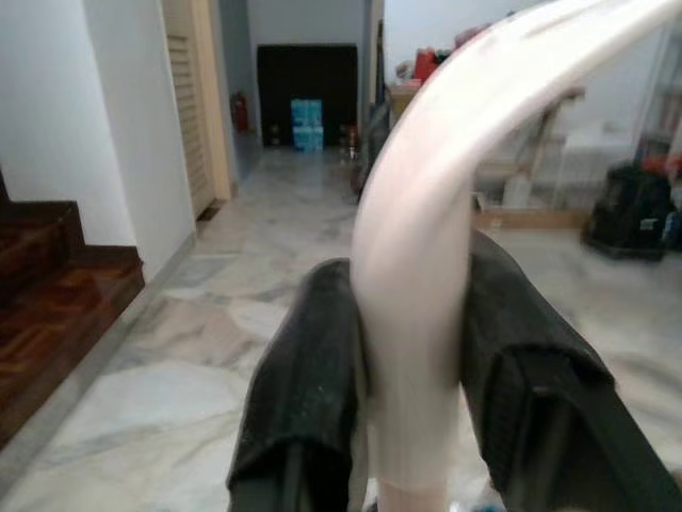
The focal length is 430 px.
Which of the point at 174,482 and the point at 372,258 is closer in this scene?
the point at 372,258

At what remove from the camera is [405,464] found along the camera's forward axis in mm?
93

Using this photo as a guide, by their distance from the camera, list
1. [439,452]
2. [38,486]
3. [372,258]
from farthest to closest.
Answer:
[38,486] → [439,452] → [372,258]

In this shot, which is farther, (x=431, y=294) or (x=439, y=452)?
(x=439, y=452)

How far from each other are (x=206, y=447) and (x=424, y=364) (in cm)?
100.9

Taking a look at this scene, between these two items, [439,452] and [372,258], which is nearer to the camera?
[372,258]

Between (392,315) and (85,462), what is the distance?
43.01 inches

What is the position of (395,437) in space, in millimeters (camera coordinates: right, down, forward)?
(11, 39, 89)

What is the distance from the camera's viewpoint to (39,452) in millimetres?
927

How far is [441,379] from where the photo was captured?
7.9cm

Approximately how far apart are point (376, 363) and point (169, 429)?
106.0cm

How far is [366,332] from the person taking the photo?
75 millimetres

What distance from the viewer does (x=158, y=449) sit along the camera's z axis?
3.065 feet

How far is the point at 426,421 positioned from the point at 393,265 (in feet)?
0.128

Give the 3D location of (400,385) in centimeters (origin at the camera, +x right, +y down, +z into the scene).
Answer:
(1.1, 2.5, 7.9)

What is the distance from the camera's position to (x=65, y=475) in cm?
88.0

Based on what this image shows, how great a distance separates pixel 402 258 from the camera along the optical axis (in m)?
0.064

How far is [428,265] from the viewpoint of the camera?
0.065 m

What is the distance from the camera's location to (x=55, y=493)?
851 mm

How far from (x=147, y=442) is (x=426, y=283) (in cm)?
107.3

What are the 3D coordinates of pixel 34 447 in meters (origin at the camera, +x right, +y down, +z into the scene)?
(-0.664, 0.430, 0.932)

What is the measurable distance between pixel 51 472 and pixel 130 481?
0.169m

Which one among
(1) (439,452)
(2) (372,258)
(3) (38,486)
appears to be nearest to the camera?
(2) (372,258)
